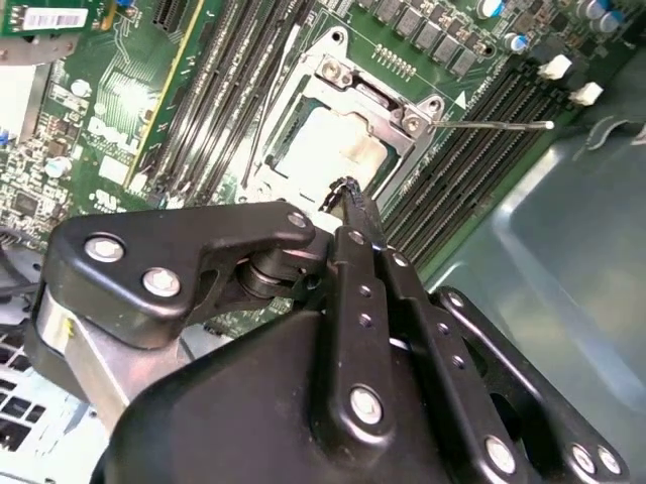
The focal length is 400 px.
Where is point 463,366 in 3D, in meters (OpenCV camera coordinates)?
(0.031, 0.028, 0.087)

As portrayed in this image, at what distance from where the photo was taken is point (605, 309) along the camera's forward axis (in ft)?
0.46

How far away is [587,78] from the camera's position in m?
0.19

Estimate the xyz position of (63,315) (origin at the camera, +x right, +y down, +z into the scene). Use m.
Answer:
(-0.048, 0.014, 0.073)

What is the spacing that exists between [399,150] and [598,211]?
0.09 meters

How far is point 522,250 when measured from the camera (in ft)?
0.62

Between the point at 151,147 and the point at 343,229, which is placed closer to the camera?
the point at 343,229

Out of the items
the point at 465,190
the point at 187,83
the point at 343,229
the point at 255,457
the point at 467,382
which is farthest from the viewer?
the point at 465,190

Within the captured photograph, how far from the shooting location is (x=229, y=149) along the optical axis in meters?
0.20

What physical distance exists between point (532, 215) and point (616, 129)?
50mm

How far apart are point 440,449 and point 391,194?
0.507 ft

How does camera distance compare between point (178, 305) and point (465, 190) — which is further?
point (465, 190)

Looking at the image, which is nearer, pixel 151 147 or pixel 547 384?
pixel 547 384

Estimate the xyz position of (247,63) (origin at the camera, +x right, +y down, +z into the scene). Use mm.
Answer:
(-34, -81, 183)

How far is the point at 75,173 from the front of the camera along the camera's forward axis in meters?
0.21

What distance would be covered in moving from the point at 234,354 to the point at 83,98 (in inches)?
7.15

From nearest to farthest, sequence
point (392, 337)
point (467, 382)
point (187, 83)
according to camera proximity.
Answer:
point (467, 382) < point (392, 337) < point (187, 83)

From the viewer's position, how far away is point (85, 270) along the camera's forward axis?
67 mm

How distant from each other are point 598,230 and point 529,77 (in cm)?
7.6

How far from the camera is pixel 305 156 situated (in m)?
0.20

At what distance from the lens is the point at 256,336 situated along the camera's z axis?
7.9 centimetres

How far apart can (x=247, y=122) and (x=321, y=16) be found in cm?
5.9

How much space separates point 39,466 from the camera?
21.2 centimetres
